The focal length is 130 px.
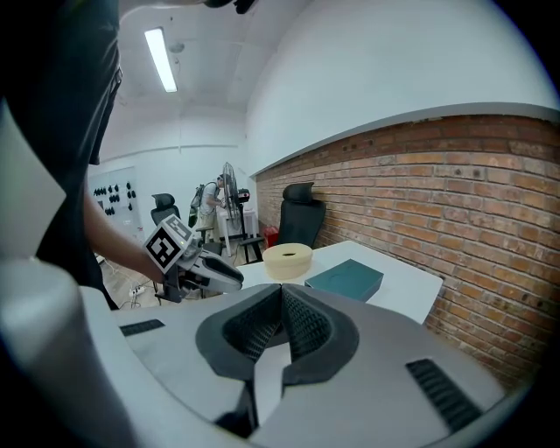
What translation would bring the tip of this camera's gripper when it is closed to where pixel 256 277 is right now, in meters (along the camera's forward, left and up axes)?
(0.427, 0.098, -0.194)

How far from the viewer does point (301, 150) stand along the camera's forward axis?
1.078 m

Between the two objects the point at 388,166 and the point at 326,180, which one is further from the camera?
the point at 326,180

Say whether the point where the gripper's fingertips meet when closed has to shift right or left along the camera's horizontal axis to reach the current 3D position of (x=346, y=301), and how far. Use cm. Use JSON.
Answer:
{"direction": "right", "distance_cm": 5.1}

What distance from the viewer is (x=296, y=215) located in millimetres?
1175

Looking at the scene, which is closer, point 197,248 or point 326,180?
point 197,248

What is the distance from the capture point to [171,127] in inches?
79.02

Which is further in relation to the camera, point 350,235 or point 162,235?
point 350,235

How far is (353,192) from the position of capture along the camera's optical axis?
80.0 cm

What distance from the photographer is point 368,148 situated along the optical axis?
644 millimetres

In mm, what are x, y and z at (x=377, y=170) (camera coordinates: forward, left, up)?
(627, -545, 283)

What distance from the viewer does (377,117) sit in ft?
1.458

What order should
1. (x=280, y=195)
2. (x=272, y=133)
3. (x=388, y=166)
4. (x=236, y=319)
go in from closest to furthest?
(x=236, y=319), (x=388, y=166), (x=272, y=133), (x=280, y=195)

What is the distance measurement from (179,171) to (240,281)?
315.3cm

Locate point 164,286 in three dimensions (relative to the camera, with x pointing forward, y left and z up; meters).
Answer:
(0.195, 0.231, -0.132)

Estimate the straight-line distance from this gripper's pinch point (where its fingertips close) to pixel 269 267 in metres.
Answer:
0.454

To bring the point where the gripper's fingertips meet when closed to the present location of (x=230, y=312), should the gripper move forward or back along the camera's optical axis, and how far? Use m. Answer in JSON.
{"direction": "back", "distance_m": 0.043}

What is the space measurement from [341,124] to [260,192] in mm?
2270

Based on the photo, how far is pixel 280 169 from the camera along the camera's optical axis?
1.761 m

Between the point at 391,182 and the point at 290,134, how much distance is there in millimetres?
974

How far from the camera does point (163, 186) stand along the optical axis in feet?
7.286

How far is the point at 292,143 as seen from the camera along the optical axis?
1.134 meters

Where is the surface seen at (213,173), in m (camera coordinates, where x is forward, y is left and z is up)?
(2.659, 1.492, 1.029)

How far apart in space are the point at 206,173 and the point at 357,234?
3001 millimetres

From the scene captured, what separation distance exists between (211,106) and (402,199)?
12.376ft

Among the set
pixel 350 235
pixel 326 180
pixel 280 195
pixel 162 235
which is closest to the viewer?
pixel 162 235

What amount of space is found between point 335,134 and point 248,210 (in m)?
2.289
